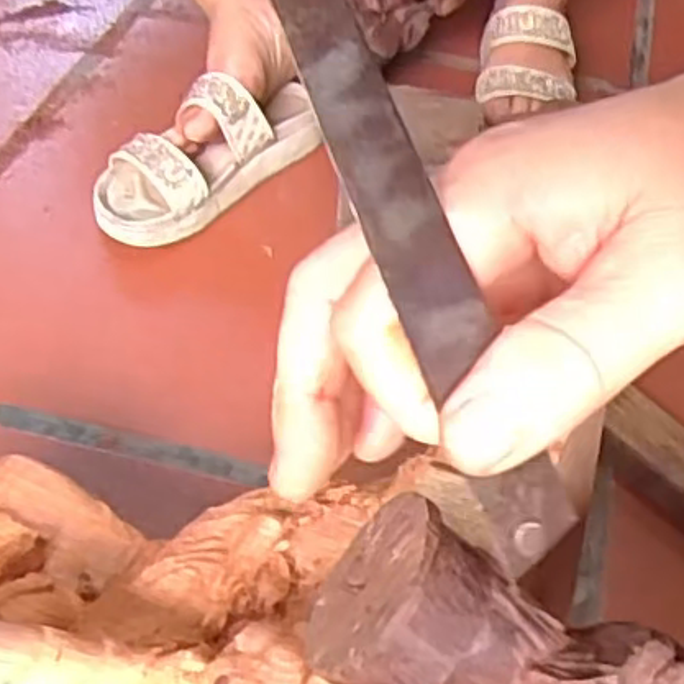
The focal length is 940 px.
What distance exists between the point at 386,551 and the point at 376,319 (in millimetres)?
67

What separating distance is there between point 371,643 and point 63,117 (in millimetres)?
724

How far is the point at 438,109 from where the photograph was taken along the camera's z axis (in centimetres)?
69.0

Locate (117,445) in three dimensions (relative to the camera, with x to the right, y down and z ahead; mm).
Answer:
(-141, 65, 597)

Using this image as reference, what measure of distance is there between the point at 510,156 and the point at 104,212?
547 mm

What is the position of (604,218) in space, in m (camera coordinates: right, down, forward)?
(0.053, -0.025, 0.188)

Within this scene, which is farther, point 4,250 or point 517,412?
point 4,250

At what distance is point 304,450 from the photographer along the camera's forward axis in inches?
8.56

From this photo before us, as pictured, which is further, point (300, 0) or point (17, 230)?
point (17, 230)

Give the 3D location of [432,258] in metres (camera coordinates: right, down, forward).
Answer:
(0.018, -0.017, 0.188)

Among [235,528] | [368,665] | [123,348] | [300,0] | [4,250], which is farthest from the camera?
[4,250]

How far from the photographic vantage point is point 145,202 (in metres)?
0.714

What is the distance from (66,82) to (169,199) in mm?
250

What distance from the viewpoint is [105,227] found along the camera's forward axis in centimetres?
69.3

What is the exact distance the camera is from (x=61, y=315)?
26.18 inches

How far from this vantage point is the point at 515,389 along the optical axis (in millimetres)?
181

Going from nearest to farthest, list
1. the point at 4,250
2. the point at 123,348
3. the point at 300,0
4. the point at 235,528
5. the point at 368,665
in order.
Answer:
the point at 300,0 → the point at 368,665 → the point at 235,528 → the point at 123,348 → the point at 4,250

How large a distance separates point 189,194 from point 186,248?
4.0cm

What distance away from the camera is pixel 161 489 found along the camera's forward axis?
0.585 metres

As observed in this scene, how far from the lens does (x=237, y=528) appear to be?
0.385m

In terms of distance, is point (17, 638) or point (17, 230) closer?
point (17, 638)

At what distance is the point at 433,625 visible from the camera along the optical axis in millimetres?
209

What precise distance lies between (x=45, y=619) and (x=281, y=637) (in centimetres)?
13.5
